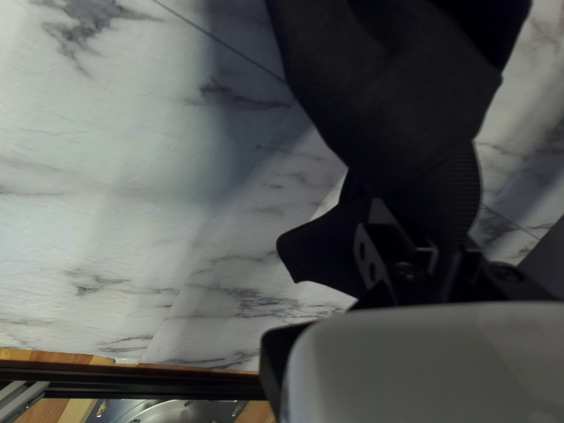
Input: Which is the closer of the two, the spot at (123, 310) or the shirt at (401, 102)?
Output: The shirt at (401, 102).
Input: Which is at a greater distance from the camera, the spot at (195, 221) or the spot at (381, 310)?
Output: The spot at (195, 221).
Input: Who's farther from the camera here, the spot at (161, 356) or the spot at (14, 358)?
Output: The spot at (161, 356).
Input: Which of the spot at (167, 338) and the spot at (451, 302) is at the greater distance from the camera?
Output: The spot at (167, 338).
